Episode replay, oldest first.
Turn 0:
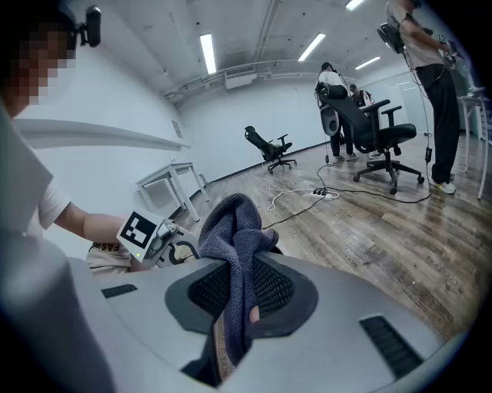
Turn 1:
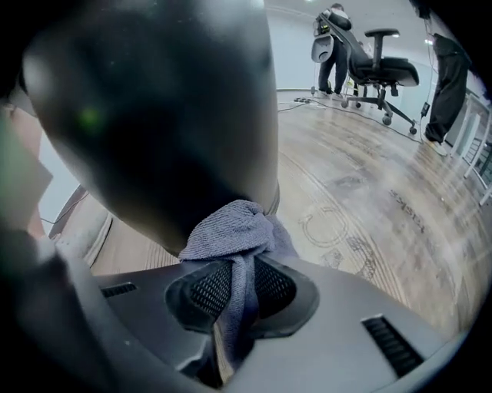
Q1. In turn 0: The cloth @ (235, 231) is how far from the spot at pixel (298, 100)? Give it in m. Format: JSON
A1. {"value_m": 4.90}

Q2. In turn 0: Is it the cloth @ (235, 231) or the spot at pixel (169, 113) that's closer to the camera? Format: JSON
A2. {"value": "cloth @ (235, 231)"}

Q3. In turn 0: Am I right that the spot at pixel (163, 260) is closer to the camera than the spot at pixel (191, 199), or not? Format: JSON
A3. {"value": true}

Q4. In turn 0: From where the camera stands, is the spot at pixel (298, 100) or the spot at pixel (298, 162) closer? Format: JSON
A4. {"value": "spot at pixel (298, 162)"}

